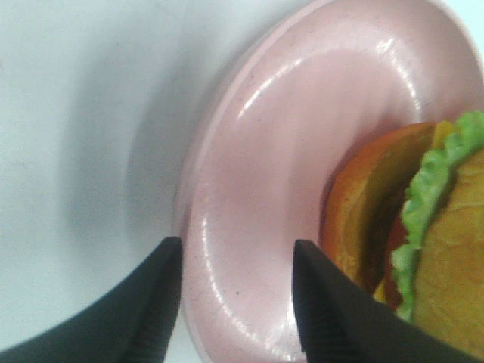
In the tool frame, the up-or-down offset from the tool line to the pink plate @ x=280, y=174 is one centimetre up.
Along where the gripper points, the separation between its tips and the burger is three centimetres.
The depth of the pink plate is seventeen centimetres.
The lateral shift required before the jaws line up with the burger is seven centimetres right.
